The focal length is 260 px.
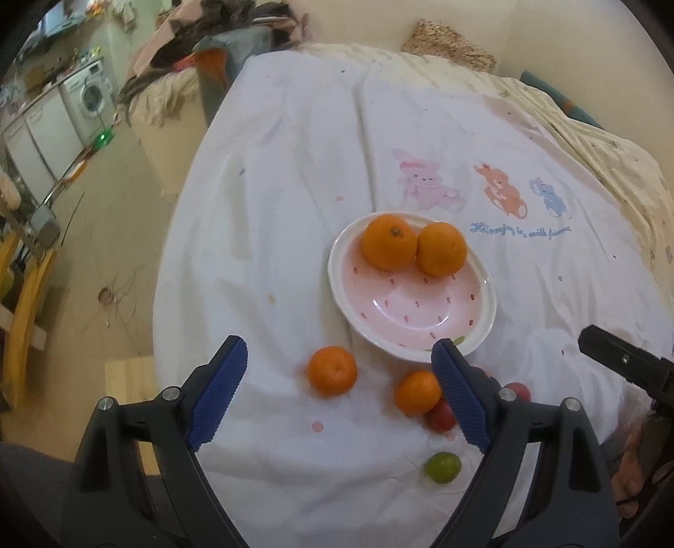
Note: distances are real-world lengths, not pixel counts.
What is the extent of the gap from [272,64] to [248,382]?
0.61 meters

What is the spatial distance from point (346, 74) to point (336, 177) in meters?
0.47

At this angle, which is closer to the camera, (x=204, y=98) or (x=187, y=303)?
(x=187, y=303)

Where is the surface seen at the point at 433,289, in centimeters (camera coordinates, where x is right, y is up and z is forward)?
(11.2, -2.2, 29.3)

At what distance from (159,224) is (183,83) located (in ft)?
2.07

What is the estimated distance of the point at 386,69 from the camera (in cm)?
68.4

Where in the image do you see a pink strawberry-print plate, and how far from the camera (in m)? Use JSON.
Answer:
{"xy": [413, 308], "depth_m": 0.275}

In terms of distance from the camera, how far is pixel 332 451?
0.18 metres

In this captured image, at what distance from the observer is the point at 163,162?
2.304ft

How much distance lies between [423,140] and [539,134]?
53.7 centimetres

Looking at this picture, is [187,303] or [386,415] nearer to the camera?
[386,415]

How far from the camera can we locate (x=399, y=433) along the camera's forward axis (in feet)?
0.64

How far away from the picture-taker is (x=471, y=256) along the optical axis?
0.998ft

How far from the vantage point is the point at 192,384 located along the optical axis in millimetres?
72

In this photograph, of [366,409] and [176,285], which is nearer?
[366,409]

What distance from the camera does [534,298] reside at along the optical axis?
0.941 ft

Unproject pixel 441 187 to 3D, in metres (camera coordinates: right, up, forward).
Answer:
(0.168, 0.136, 0.388)

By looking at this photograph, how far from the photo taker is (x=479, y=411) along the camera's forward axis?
6.3 centimetres
